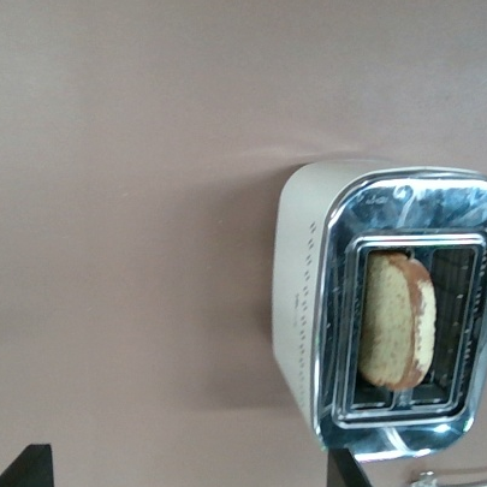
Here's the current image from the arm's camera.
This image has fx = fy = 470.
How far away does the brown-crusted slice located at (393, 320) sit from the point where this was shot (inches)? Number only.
13.9
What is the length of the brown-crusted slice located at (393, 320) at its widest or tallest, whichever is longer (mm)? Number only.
106
